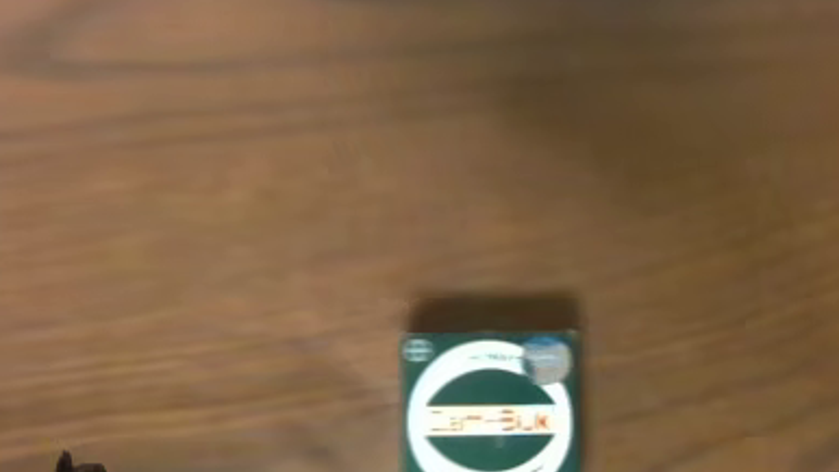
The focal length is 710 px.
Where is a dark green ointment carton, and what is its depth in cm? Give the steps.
Location: (490, 381)
Opposite edges: (404, 424), (580, 421)
Size in the image = sqrt((580 - 404)^2 + (424 - 421)^2) = 176 px
Physical size ≈ 6.1 cm
Distance = focal length * physical size / size in the image = 710 * 6.1 / 176 = 24.6 cm
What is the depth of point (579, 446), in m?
0.244
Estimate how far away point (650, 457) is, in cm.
26.6
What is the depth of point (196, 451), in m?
0.276
